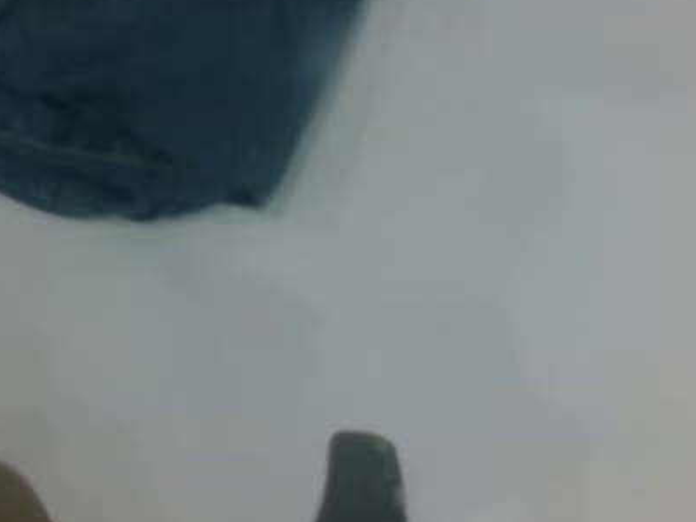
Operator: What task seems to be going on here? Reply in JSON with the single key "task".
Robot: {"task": "handling a piece of clothing or cloth, perhaps to fold or move it"}
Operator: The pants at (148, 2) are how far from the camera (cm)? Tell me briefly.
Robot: Approximately 56.1 cm.
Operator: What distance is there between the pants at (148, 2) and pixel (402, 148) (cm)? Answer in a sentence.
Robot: The distance is about 15.9 cm.
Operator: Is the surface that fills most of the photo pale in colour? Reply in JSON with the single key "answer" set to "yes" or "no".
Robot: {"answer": "yes"}
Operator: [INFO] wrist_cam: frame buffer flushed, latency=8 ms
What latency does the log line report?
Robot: 8 ms
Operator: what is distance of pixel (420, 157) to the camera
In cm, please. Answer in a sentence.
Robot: Its depth is about 54.6 cm.
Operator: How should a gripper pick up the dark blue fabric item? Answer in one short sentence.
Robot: Pinch a fold or edge of the cloth gently and lift it slowly.
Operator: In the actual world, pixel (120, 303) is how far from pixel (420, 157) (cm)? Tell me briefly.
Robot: Around 17.2 cm.
